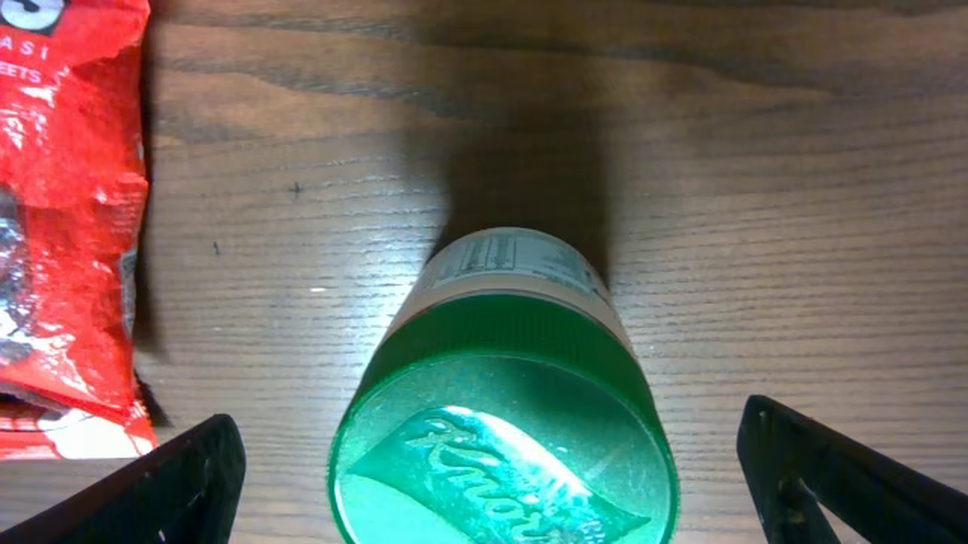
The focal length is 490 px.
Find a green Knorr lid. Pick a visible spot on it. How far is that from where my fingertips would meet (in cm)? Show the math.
Where the fingertips would meet: at (478, 450), depth ≈ 9.5 cm
Green Knorr lid: at (502, 446), depth ≈ 8.8 cm
Forward = object depth − fingertip depth = 8.8 − 9.5 = -0.7 cm
Right of the fingertips ≈ 0.4 cm
Down from the fingertips ≈ -0.3 cm
Distance = √(forward² + right² + down²) = √((-0.7)² + 0.4² + (-0.3)²) = 0.9 cm
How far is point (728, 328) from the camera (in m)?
0.164
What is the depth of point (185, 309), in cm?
18.0
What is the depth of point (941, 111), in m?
0.138
